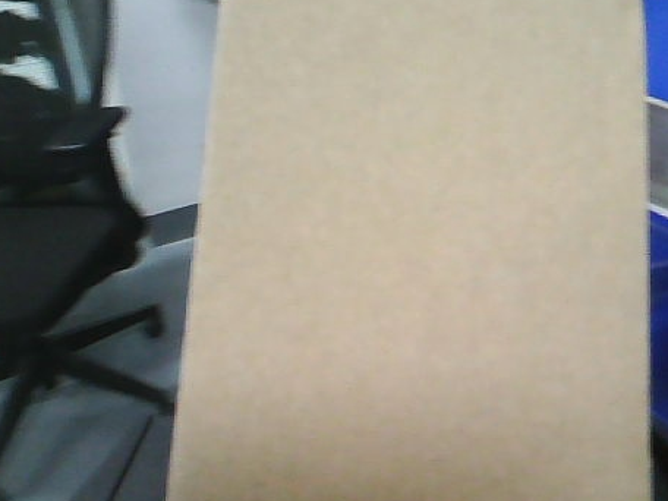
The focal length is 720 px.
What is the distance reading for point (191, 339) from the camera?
7.7cm

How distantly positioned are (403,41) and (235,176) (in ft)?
0.08

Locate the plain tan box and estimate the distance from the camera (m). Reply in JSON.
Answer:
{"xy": [419, 301], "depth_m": 0.078}

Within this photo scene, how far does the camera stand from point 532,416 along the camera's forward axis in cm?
7.7

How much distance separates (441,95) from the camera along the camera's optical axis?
0.08 meters

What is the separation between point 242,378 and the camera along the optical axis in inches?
3.08

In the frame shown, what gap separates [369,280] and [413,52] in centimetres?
2.7

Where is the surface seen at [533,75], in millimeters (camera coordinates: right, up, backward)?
(23, 20, -81)

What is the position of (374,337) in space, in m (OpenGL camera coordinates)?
(0.004, -0.009, -0.078)

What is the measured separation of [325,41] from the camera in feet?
0.27

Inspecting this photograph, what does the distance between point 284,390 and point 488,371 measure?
0.02 meters

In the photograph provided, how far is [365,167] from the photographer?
80 mm

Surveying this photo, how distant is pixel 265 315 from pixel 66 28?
166.0 cm

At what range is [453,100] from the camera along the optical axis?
8.1cm

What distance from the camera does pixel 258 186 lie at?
81 millimetres
